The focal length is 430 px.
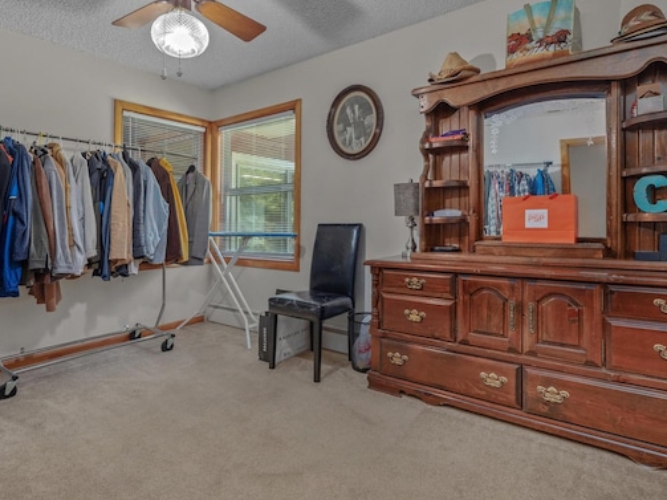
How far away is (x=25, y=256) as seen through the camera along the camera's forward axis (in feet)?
8.54

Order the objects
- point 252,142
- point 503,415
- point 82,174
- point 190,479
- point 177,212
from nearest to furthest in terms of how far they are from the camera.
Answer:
point 190,479 → point 503,415 → point 82,174 → point 177,212 → point 252,142

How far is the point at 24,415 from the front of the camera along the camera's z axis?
2.35 m

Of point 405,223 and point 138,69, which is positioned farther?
point 138,69

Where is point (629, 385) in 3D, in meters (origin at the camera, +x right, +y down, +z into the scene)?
(1.33, 0.61, 1.92)

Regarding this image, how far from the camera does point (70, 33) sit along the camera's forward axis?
130 inches

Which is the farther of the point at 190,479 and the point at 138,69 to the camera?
the point at 138,69

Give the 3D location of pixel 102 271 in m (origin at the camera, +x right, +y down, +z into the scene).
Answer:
(-1.65, 0.16, 3.05)

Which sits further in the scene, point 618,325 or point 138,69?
point 138,69

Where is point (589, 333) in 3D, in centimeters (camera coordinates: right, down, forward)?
(121, 40, 202)

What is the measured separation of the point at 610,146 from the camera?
233cm

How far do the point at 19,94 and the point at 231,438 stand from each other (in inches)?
120

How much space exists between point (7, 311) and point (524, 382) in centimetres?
359

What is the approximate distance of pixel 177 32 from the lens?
2.26m

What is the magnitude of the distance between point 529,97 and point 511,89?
0.14 metres

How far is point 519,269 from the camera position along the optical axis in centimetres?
220

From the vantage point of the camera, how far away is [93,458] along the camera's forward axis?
191 centimetres

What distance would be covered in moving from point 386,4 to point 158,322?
3.11m

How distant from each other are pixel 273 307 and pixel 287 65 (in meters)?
2.31

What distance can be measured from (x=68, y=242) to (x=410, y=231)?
230 cm

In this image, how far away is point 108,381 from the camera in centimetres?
290

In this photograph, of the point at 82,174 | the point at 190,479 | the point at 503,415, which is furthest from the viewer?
the point at 82,174

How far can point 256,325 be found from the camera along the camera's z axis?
412 centimetres
